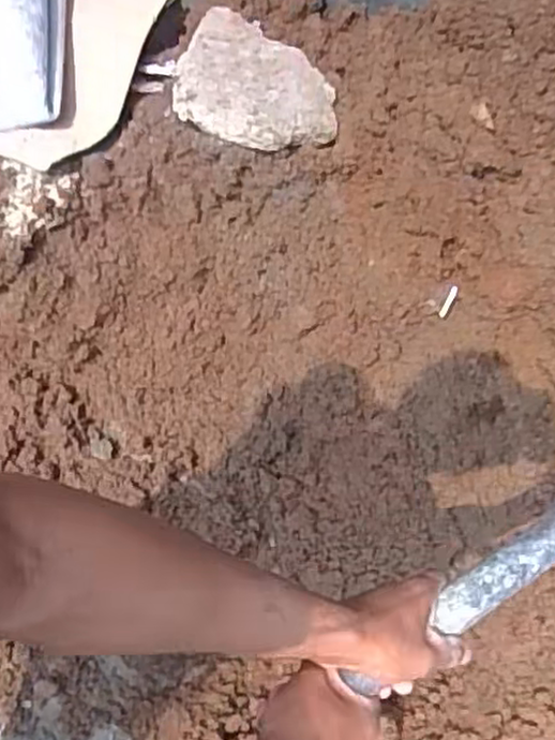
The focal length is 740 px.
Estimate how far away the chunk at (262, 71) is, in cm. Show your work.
Edge pixels: (179, 55), (336, 137)
Actual size ≈ 26.8 cm
Size in pixels = √((336 − 179)² + (137 − 55)²) = 177 px
Depth = focal length × actual size / size in pixels = 740 × 26.8 / 177 = 112.0 cm
